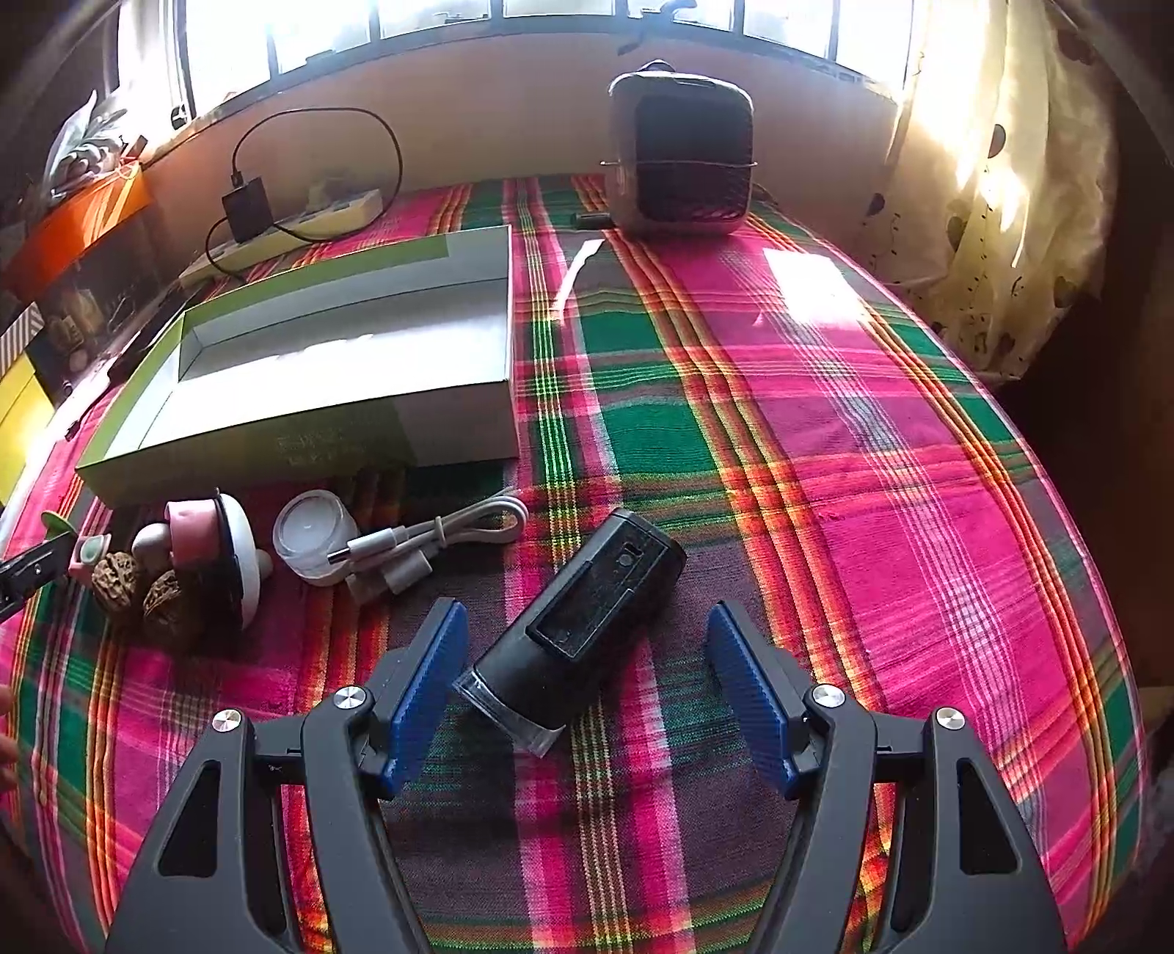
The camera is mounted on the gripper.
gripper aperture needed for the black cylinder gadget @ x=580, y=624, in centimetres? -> 2.6
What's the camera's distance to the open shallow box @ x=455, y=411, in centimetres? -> 14.1
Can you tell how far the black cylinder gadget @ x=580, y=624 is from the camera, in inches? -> 4.2
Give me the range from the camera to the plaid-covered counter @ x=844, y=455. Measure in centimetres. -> 16.4
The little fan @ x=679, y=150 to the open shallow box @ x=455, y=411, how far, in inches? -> 10.0
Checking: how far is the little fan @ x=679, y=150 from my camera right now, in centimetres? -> 23.9
